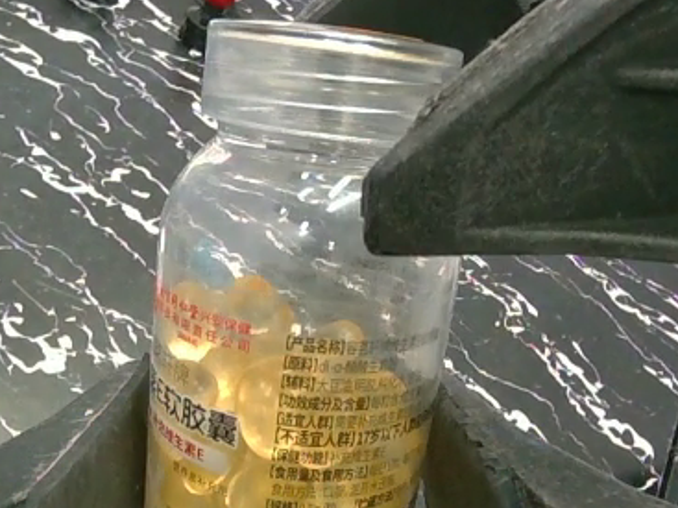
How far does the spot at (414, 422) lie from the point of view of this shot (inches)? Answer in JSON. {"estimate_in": 4.6}
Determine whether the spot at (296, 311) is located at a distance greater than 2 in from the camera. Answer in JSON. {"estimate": true}
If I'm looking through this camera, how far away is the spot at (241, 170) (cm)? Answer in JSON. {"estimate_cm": 10.3}
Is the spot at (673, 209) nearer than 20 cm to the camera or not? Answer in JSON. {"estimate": true}
